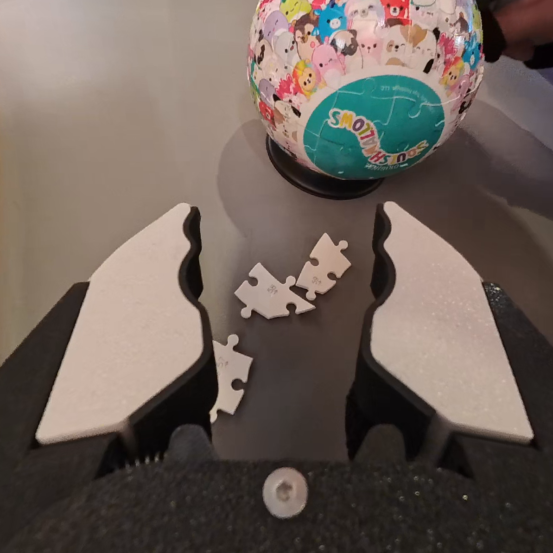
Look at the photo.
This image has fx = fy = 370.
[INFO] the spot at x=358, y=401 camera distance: 81 millimetres
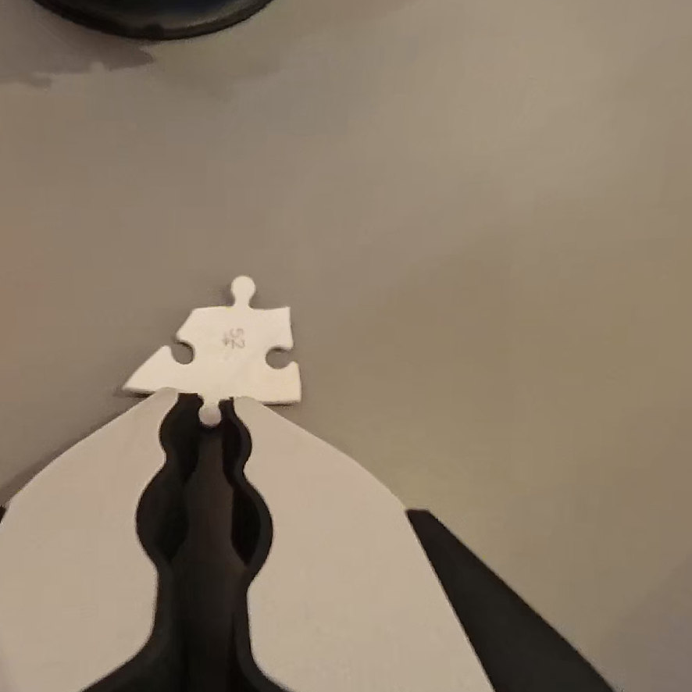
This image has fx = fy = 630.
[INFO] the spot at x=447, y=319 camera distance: 170 millimetres
